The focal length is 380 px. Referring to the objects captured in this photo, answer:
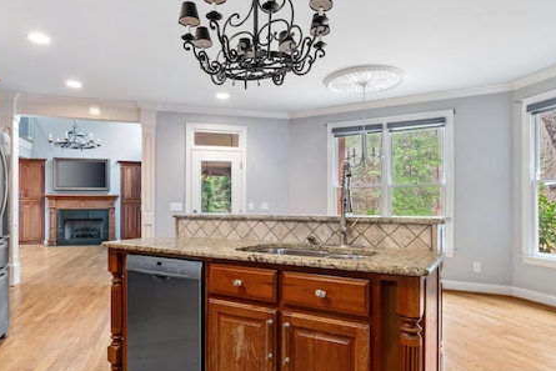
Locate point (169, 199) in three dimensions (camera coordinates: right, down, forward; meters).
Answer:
(-1.61, 0.21, 5.56)

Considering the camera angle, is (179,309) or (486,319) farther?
(486,319)

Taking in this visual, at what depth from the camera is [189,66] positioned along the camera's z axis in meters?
4.07

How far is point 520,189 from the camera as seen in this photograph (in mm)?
4561

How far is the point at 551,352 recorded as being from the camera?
2.86 metres

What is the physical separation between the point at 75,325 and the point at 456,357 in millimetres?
3232

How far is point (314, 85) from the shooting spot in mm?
4744

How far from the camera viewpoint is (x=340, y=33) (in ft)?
11.0

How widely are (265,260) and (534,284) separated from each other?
409 centimetres

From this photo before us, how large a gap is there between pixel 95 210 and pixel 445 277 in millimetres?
8854

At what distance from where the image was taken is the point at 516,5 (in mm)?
2900

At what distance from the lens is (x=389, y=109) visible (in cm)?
543

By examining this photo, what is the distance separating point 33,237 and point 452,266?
32.6 ft

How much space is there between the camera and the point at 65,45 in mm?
3481

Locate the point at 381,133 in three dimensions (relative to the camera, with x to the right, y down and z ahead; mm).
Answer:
(1455, -729, 5437)

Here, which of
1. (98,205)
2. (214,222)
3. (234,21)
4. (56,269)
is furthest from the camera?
(98,205)

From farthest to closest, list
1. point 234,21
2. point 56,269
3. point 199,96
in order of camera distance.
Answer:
1. point 56,269
2. point 199,96
3. point 234,21

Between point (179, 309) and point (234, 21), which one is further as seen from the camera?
point (234, 21)

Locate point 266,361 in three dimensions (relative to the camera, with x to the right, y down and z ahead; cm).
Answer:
(-5, 81, 170)

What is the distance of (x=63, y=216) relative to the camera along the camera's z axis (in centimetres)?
982

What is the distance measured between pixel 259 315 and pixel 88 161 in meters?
9.88

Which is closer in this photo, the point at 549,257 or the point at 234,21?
the point at 234,21

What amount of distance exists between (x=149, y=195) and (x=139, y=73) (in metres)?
1.85
